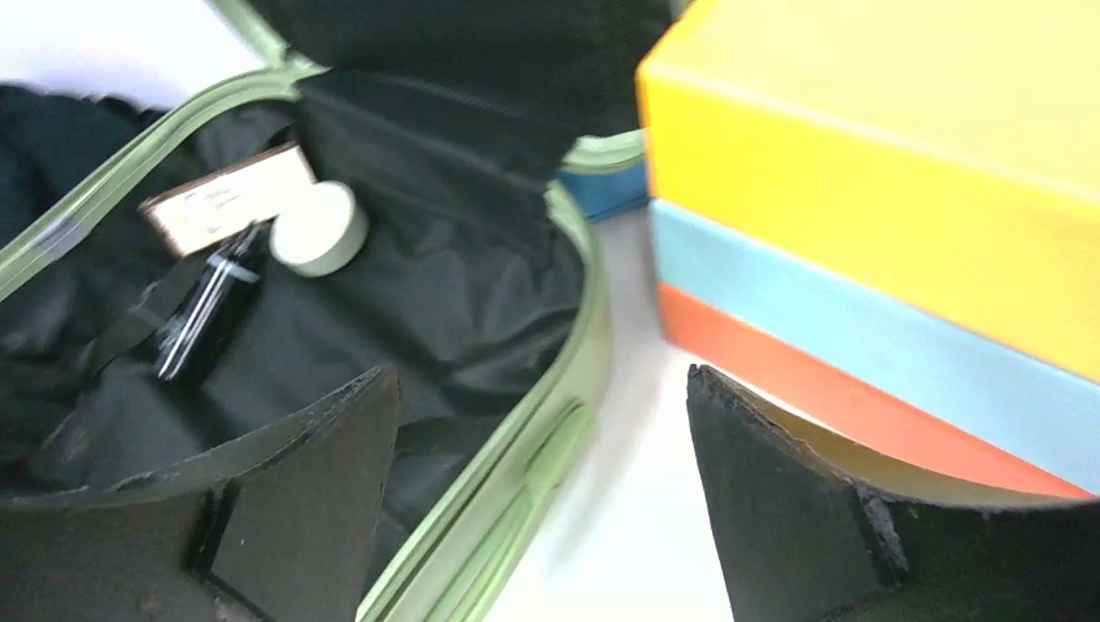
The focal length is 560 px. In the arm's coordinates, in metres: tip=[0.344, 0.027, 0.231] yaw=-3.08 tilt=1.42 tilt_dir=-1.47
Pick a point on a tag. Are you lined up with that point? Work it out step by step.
Tag: pixel (200, 213)
Where the gripper would land if it went straight down: (625, 523)
Gap right in the picture ~ -0.329 m
Gap up in the picture ~ 0.245 m
Picture right, in the arm's axes = (cos(yaw), sin(yaw)) = (cos(-3.08), sin(-3.08)) = (-0.998, -0.062)
Picture up, in the arm's axes = (-sin(yaw), cos(yaw)) = (0.062, -0.998)
Move = gap right * picture right + gap up * picture up = -0.329 * (-0.998, -0.062) + 0.245 * (0.062, -0.998) = (0.344, -0.224) m
New position = tip + move = (0.344, 0.027) + (0.344, -0.224) = (0.688, -0.197) m
Distance to move = sqrt(0.344**2 + (-0.224)**2) = 0.411 m
Lined up (within 0.02 m)? 0.411 >= 0.02, so no
